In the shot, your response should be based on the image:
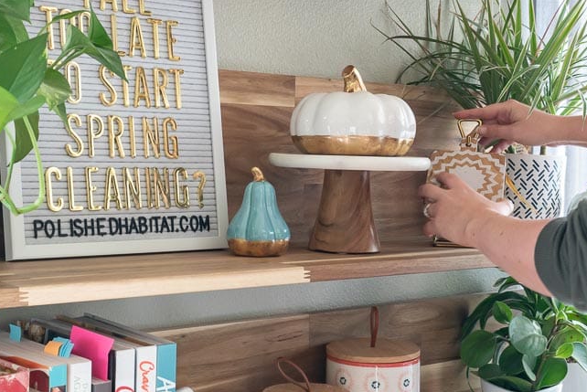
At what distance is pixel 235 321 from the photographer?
126 cm

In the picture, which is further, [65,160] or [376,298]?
[376,298]

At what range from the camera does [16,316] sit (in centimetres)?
110

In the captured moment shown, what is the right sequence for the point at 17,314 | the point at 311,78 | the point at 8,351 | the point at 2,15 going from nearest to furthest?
the point at 2,15
the point at 8,351
the point at 17,314
the point at 311,78

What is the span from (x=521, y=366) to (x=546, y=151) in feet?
1.11

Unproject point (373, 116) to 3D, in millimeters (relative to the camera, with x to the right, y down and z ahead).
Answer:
(98, -97, 1108)

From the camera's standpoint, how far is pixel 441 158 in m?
1.31

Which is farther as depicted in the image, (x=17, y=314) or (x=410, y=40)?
(x=410, y=40)

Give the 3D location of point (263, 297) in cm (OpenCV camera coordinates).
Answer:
(-4, 15, 131)

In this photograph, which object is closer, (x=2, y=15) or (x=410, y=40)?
(x=2, y=15)

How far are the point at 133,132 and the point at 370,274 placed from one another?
1.12ft

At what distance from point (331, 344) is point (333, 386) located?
11cm

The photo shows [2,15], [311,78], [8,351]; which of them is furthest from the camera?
[311,78]

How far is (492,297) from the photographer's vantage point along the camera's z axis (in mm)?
1439

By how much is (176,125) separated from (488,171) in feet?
1.46

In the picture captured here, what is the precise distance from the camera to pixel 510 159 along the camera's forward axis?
4.37 ft

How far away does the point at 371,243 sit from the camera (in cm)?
118

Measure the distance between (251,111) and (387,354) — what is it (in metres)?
0.39

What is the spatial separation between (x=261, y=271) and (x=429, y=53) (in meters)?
0.63

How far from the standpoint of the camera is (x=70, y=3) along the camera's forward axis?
109 cm

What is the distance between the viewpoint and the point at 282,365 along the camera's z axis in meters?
1.31

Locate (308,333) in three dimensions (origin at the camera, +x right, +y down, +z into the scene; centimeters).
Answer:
(2, 20, 134)

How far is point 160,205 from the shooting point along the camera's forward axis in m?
1.14
